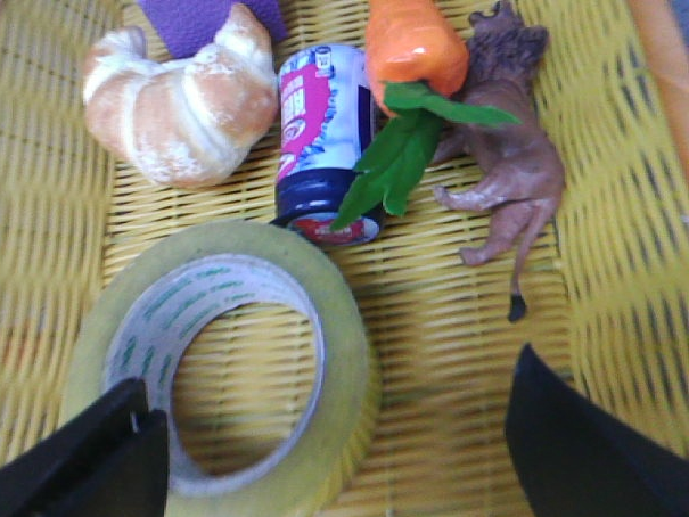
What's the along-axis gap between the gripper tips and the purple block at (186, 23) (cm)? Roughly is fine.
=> Something like 18 cm.
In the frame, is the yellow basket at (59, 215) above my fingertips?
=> Yes.
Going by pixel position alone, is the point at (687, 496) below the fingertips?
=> Yes.
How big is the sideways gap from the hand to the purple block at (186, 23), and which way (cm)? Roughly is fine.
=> Around 7 cm left.
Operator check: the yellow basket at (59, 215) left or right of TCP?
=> Left, as far as I can tell.
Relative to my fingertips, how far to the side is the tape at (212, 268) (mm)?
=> Approximately 47 mm left.
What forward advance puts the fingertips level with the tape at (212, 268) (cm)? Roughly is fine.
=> 11 cm more.
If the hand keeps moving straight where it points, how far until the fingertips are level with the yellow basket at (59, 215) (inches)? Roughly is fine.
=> 7 in.
